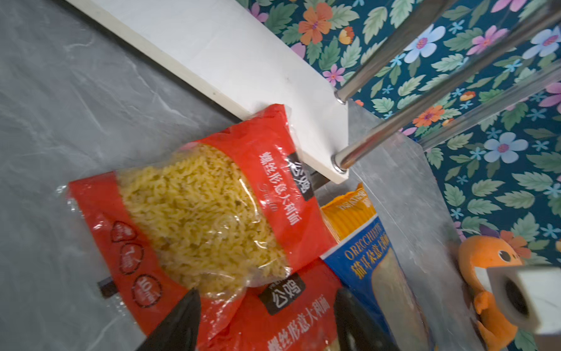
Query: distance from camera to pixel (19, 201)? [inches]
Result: 6.0 in
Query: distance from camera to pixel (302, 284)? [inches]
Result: 8.4 in
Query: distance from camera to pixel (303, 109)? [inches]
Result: 12.4 in
